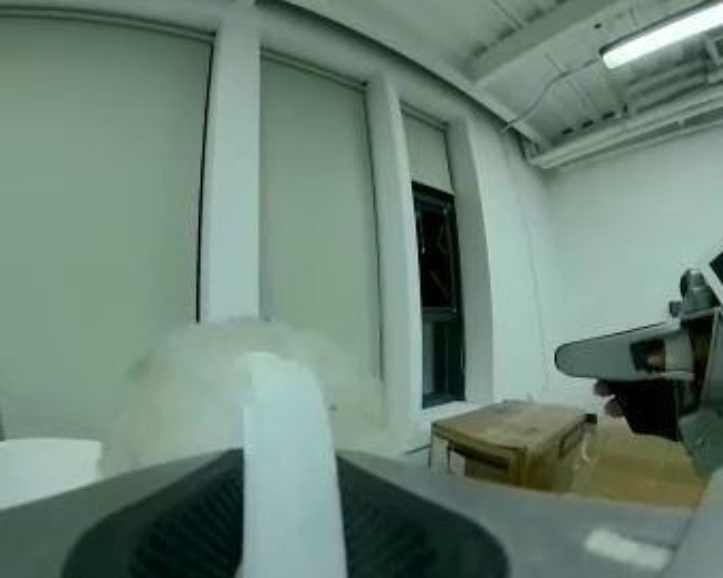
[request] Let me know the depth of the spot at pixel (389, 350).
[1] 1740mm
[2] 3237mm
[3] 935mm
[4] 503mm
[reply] [1]
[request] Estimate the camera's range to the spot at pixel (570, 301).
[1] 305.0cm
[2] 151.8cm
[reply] [1]
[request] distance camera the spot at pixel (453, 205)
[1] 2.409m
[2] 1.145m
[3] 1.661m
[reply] [1]
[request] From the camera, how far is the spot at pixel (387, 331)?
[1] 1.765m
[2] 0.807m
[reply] [1]
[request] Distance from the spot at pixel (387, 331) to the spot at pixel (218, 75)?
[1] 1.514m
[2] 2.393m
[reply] [1]
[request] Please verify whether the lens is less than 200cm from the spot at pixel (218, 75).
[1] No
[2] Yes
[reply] [2]
